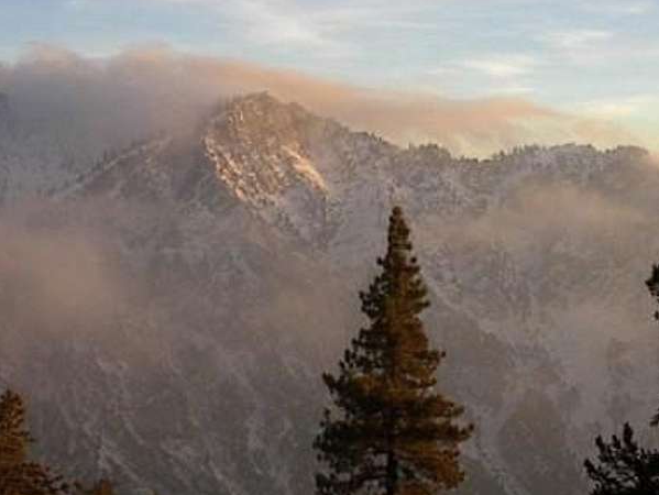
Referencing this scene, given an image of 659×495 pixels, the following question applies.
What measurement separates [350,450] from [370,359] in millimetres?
2081

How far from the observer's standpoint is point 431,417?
22.2m

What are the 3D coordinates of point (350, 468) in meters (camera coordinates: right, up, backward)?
(0.43, -4.55, -22.02)

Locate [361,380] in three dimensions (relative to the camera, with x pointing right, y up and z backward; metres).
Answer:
(0.65, -2.72, -21.95)

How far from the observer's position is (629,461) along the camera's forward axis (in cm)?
2064

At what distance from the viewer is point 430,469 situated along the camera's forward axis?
2204cm

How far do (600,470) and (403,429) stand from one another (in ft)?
12.9

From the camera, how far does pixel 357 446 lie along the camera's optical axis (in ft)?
72.2

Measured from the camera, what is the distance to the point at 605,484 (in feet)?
68.2

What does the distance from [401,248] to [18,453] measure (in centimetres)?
1081

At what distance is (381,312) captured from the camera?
74.5 ft

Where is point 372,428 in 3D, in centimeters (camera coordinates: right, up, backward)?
(87, -371, -2190)

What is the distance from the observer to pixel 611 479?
20.8m

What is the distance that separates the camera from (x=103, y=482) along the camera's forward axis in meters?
38.6

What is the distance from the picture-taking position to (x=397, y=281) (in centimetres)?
2309
